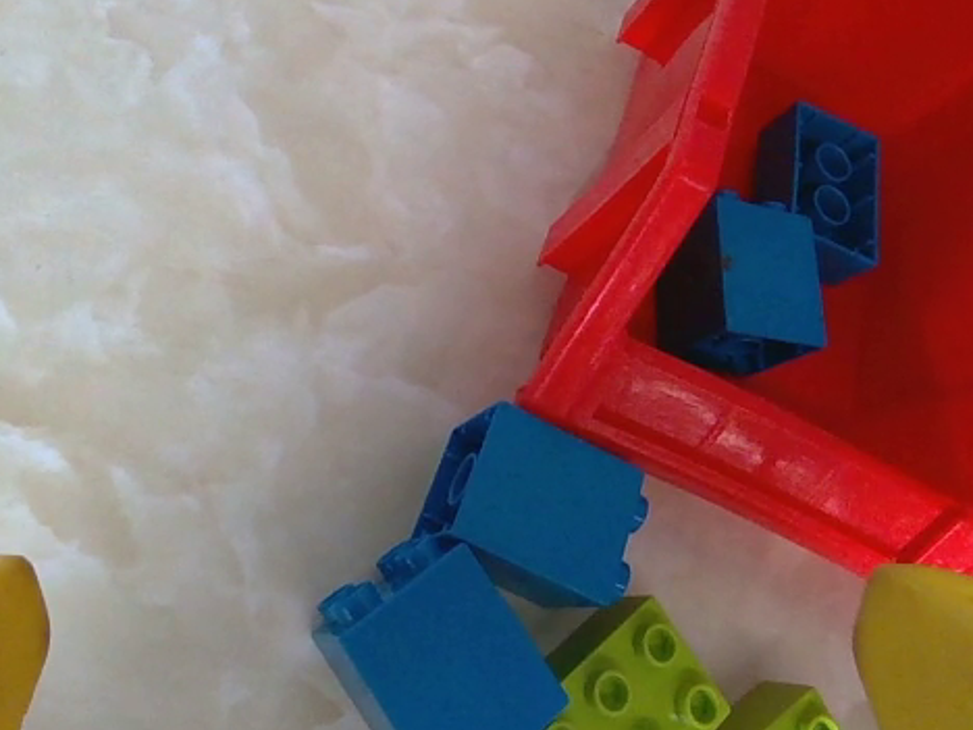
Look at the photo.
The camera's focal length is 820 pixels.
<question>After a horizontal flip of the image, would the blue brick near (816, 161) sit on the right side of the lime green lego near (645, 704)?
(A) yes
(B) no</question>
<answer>(B)</answer>
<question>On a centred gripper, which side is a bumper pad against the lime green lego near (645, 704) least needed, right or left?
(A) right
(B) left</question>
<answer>(B)</answer>
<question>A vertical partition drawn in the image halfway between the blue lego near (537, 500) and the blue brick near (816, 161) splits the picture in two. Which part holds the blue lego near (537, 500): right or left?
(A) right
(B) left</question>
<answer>(B)</answer>
